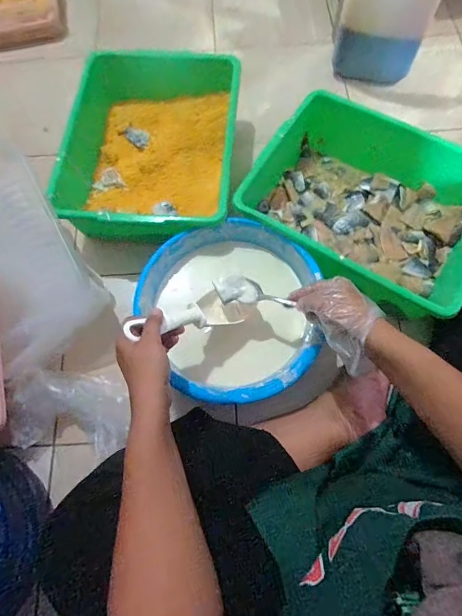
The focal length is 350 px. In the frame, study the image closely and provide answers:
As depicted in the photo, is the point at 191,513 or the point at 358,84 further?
the point at 358,84

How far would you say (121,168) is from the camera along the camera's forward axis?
722 millimetres

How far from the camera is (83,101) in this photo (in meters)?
0.651

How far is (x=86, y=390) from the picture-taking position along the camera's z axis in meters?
0.525

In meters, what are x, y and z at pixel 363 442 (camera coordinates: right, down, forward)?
(0.186, 0.189, 0.496)

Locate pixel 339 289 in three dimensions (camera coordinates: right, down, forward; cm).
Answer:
(13.1, -2.2, 42.4)

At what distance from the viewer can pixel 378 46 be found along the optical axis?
2.520 feet

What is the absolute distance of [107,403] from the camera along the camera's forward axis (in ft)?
1.747

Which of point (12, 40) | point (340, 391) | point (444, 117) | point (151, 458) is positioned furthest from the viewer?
point (12, 40)

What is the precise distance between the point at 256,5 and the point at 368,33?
0.366m

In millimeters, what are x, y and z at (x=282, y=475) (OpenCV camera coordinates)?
(69, 223, 467)

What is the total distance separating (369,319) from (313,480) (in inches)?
8.86

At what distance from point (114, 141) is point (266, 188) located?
0.351m

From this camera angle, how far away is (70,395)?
517mm

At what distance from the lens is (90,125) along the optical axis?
678 mm

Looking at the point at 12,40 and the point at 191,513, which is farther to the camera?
the point at 12,40

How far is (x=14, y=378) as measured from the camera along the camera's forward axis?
520 millimetres

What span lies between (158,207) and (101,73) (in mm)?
267

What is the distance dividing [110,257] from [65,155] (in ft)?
0.646

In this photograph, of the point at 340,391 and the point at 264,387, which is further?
the point at 340,391

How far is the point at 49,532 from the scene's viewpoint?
0.482 metres

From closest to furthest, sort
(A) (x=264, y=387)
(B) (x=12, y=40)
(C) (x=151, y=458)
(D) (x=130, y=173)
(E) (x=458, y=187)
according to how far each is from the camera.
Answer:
(C) (x=151, y=458) < (A) (x=264, y=387) < (E) (x=458, y=187) < (D) (x=130, y=173) < (B) (x=12, y=40)

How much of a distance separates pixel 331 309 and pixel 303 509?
0.241 metres
